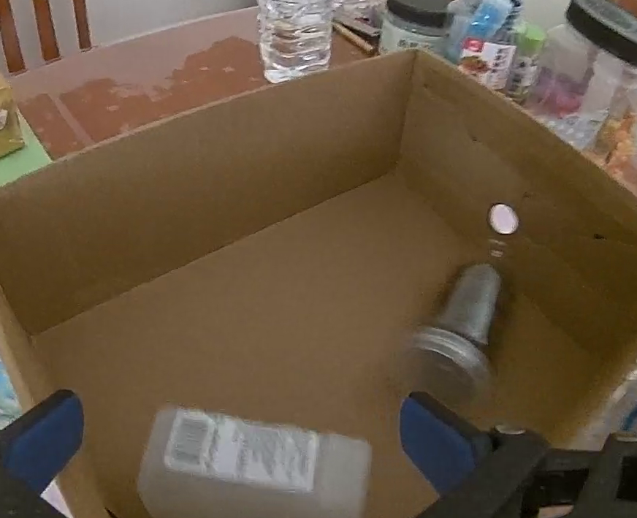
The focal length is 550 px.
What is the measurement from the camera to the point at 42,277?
25.1cm

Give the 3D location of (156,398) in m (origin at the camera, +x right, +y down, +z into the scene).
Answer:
(-0.082, 0.072, 0.263)

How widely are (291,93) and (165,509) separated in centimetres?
21.6

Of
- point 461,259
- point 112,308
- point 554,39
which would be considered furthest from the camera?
point 554,39

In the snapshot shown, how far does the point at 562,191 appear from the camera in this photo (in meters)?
0.294

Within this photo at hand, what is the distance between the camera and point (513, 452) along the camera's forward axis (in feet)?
0.292

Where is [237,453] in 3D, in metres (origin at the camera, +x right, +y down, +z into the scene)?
(-0.028, 0.071, 0.188)

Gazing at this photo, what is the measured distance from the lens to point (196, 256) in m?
0.324

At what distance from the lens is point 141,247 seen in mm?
286

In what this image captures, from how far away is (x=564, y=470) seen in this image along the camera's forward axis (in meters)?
0.088

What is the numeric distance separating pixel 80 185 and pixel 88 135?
0.676 feet

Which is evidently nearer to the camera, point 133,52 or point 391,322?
point 391,322

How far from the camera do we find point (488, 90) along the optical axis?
30.4 cm

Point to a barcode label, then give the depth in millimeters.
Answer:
(256, 469), 184 millimeters

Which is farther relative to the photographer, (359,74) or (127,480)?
(359,74)

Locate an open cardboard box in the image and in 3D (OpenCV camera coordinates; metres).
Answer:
(176, 166), at (-0.071, -0.048, 0.267)

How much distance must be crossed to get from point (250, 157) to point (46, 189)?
11.7 cm

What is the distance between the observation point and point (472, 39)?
0.446 metres

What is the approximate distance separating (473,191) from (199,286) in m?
0.188
